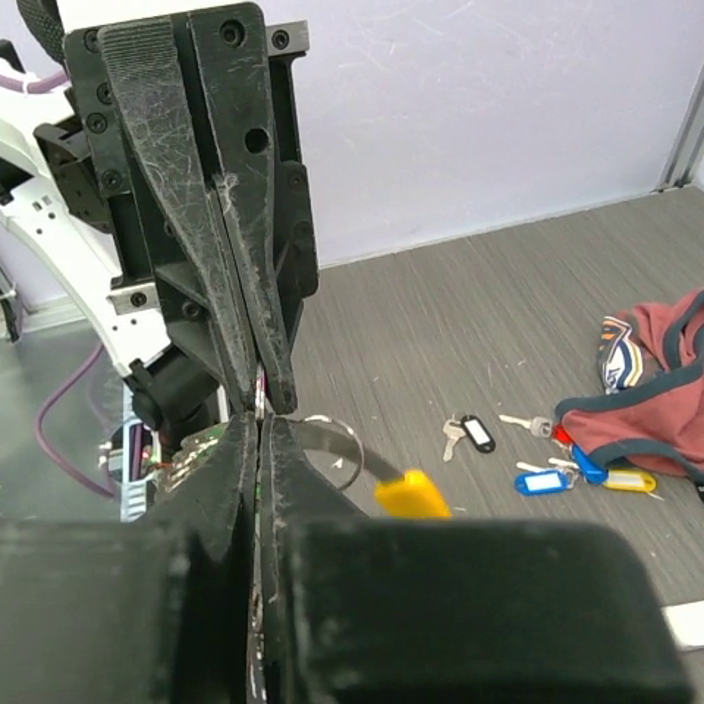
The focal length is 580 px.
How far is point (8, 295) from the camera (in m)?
0.83
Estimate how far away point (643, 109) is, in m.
0.79
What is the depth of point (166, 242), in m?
0.19
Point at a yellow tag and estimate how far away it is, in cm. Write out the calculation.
Position in the image: (622, 480)
Edges: (608, 478), (656, 482)
Apparent size = sqrt((656 - 608)^2 + (482 - 478)^2) = 48 px
Physical size: about 4.2 cm
Depth = focal length * physical size / apparent size = 580 * 4.2 / 48 = 50.8 cm
